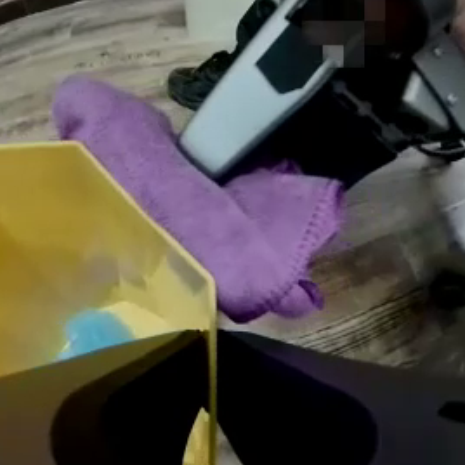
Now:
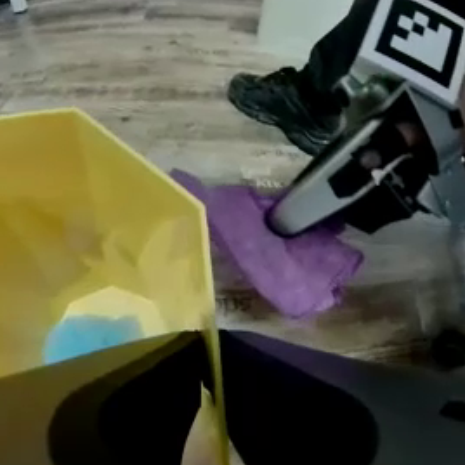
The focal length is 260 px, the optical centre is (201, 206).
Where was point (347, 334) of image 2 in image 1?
[341, 302]
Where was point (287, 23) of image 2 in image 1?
[212, 8]
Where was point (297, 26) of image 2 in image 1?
[222, 9]
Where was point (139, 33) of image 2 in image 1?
[69, 52]
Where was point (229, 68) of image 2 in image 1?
[165, 66]
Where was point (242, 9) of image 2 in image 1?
[166, 4]
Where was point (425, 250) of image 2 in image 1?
[400, 200]
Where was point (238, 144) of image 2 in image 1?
hidden
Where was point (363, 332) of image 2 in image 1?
[357, 297]
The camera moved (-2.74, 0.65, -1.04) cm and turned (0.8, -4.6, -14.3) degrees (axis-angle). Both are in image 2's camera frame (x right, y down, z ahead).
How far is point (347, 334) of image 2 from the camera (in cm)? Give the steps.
Same point in image 1: (341, 302)
Lens distortion: too large to triangulate
Depth ≈ 34.2 cm
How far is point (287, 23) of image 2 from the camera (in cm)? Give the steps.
Same point in image 1: (212, 8)
Lens distortion: too large to triangulate
Depth ≈ 68.5 cm
